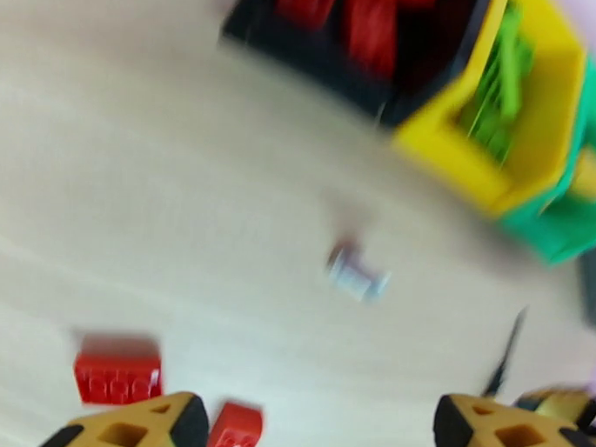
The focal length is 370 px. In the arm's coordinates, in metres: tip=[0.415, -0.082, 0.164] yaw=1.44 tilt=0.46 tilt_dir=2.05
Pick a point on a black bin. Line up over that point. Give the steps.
Black bin: at (333, 59)
Spot straight below the gripper: (227, 260)
Gap right in the picture ≈ 0.051 m
Gap up in the picture ≈ 0.119 m
Picture right, in the arm's axes = (cos(yaw), sin(yaw)) = (cos(1.44), sin(1.44)) = (0.130, 0.991)
Picture up, in the arm's axes = (-sin(yaw), cos(yaw)) = (-0.991, 0.130)
Move = gap right × picture right + gap up × picture up = 0.051 × (0.130, 0.991) + 0.119 × (-0.991, 0.130) = (-0.111, 0.066) m
Target = tip + move = (0.415, -0.082) + (-0.111, 0.066) = (0.304, -0.016) m
Distance to move = √((-0.111)² + 0.066²) = 0.129 m
Lined up to begin with (within 0.02 m)? 0.129 ≥ 0.02, so no
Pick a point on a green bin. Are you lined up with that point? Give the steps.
Green bin: at (563, 223)
Spot straight below the gripper: (227, 260)
Gap right in the picture ≈ 0.321 m
Gap up in the picture ≈ 0.011 m
Picture right, in the arm's axes = (cos(yaw), sin(yaw)) = (cos(1.44), sin(1.44)) = (0.130, 0.991)
Picture up, in the arm's axes = (-sin(yaw), cos(yaw)) = (-0.991, 0.130)
Move = gap right × picture right + gap up × picture up = 0.321 × (0.130, 0.991) + 0.011 × (-0.991, 0.130) = (0.031, 0.320) m
Target = tip + move = (0.415, -0.082) + (0.031, 0.320) = (0.446, 0.238) m
Distance to move = √(0.031² + 0.320²) = 0.321 m
Lined up (within 0.02 m)? 0.321 ≥ 0.02, so no
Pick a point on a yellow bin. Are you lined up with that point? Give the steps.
Yellow bin: at (454, 144)
Spot straight below the gripper: (227, 260)
Gap right in the picture ≈ 0.136 m
Gap up in the picture ≈ 0.075 m
Picture right, in the arm's axes = (cos(yaw), sin(yaw)) = (cos(1.44), sin(1.44)) = (0.130, 0.991)
Picture up, in the arm's axes = (-sin(yaw), cos(yaw)) = (-0.991, 0.130)
Move = gap right × picture right + gap up × picture up = 0.136 × (0.130, 0.991) + 0.075 × (-0.991, 0.130) = (-0.057, 0.145) m
Target = tip + move = (0.415, -0.082) + (-0.057, 0.145) = (0.358, 0.063) m
Distance to move = √((-0.057)² + 0.145²) = 0.156 m
Lined up (within 0.02 m)? 0.156 ≥ 0.02, so no
